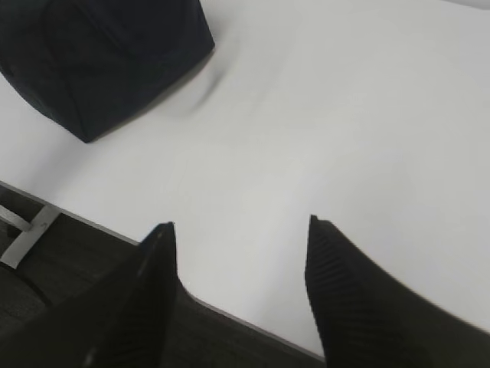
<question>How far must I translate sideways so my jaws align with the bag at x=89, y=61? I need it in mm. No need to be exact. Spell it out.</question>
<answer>left by one hundred fifty-four millimetres</answer>
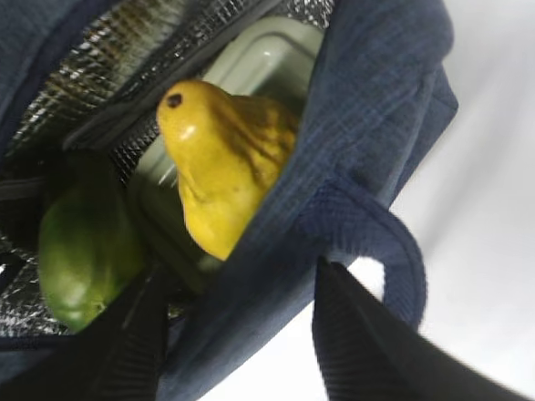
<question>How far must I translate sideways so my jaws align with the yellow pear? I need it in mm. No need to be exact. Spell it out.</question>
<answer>left by three millimetres</answer>
